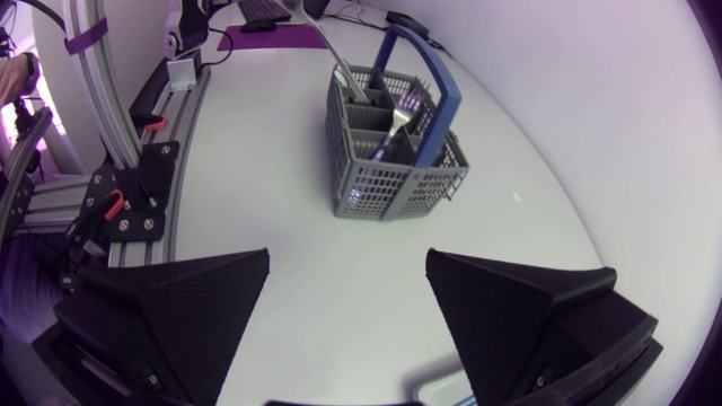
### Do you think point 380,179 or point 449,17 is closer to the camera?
point 380,179

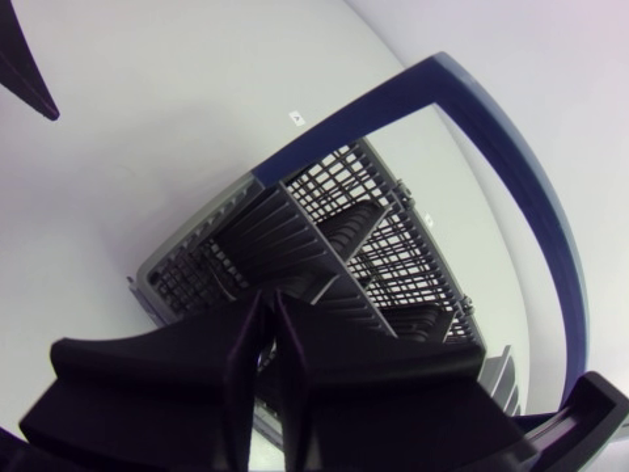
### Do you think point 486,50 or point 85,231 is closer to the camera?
point 85,231

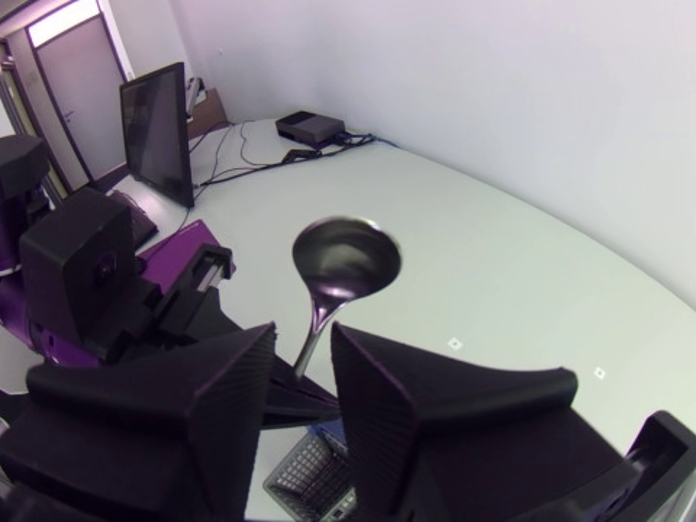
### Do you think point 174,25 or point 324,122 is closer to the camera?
point 324,122

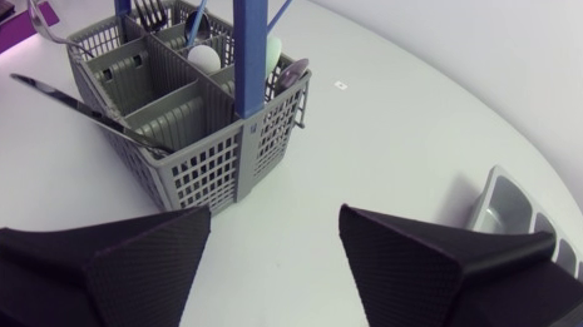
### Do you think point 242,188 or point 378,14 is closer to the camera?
point 242,188

